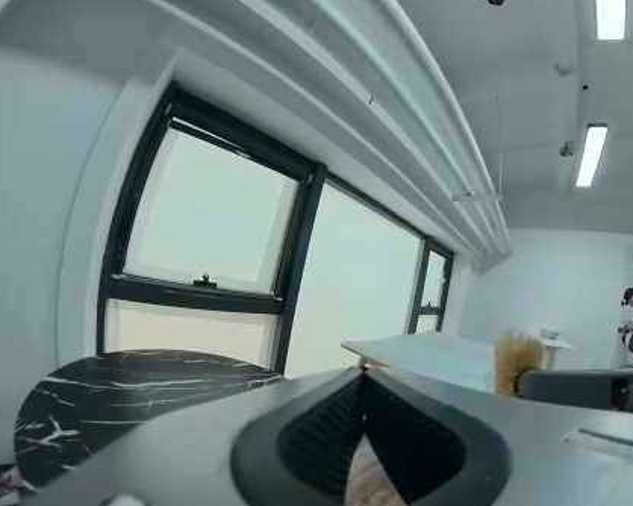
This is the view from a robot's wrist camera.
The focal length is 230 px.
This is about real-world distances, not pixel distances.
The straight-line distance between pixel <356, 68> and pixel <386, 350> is 1.45 m.
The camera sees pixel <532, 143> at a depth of 2.08 m.
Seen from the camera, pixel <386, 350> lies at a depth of 1.22 m.
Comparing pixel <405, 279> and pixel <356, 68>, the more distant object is pixel <405, 279>.
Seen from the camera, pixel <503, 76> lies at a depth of 1.48 m.
